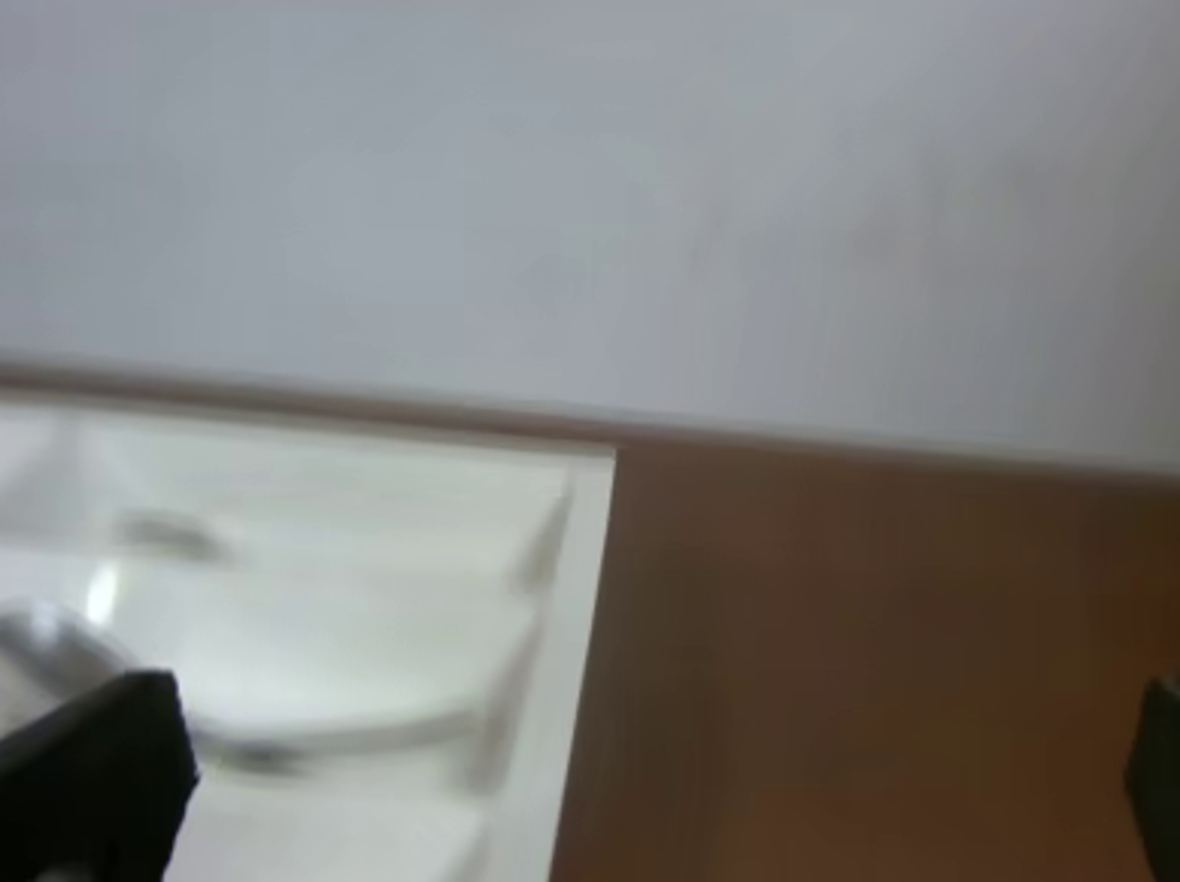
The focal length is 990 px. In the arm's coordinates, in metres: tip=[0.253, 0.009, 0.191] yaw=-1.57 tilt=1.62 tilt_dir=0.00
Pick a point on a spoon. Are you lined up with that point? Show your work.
Spoon: pixel (47, 656)
Going straight down, the gripper lands: below the picture
Error right in the picture ≈ -0.215 m
Error up in the picture ≈ 0.230 m
Picture right, in the arm's axes = (cos(yaw), sin(yaw)) = (cos(-1.57), sin(-1.57)) = (0.001, -1.000)
Picture up, in the arm's axes = (-sin(yaw), cos(yaw)) = (1.000, 0.001)
Move = error right × picture right + error up × picture up = -0.215 × (0.001, -1.000) + 0.230 × (1.000, 0.001) = (0.230, 0.215) m
New position = tip + move = (0.253, 0.009) + (0.230, 0.215) = (0.483, 0.224) m
Length of the move = √(0.230² + 0.215²) = 0.315 m
Lined up (within 0.02 m)? 0.315 ≥ 0.02, so no
